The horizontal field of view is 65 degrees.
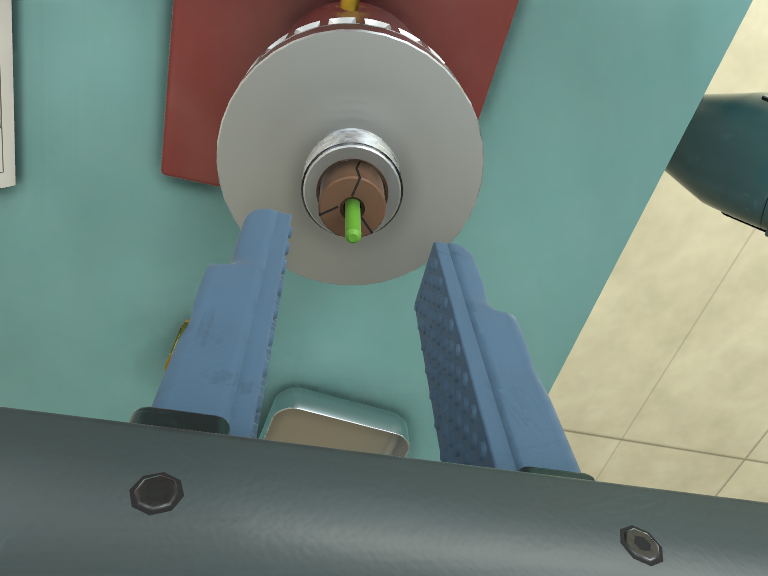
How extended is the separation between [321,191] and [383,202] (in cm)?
1.9

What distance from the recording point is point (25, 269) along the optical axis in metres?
0.36

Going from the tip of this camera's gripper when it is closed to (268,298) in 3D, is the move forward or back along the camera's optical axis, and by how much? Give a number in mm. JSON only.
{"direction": "back", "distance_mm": 41}

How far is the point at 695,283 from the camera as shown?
1.42 m

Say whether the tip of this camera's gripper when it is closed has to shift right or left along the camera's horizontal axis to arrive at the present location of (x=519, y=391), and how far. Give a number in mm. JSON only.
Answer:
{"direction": "right", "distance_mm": 30}

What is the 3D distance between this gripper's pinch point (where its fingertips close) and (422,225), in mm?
67

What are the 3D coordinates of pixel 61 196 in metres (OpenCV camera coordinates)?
(-0.183, -0.052, 0.340)

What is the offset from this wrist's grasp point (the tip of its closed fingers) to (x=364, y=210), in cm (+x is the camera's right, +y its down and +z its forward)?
(0.1, -1.6, 2.7)

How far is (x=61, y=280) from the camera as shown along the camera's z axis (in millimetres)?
368

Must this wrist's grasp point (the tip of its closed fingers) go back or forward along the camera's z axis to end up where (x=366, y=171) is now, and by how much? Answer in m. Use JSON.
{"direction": "forward", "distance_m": 0.028}

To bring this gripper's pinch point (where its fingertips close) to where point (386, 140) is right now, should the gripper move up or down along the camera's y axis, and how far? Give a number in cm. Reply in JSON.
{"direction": "up", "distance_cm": 4.2}

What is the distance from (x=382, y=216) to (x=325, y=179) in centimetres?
2.1

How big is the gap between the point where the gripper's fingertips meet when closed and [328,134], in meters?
0.06

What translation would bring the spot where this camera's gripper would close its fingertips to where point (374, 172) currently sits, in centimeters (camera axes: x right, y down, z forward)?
(0.4, -2.9, 3.2)

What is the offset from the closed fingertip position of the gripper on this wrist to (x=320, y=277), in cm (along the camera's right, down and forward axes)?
(-1.7, 0.3, 7.1)

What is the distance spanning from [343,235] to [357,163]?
0.88 inches

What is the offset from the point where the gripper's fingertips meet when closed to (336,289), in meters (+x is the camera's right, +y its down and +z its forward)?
(-0.023, 0.008, 0.229)

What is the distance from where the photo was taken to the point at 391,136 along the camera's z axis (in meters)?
0.20

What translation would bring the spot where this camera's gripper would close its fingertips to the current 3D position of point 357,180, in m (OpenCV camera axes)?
(-0.001, -0.024, 0.021)

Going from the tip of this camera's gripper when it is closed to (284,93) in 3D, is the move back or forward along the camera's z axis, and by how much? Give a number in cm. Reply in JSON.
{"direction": "forward", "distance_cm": 3.6}
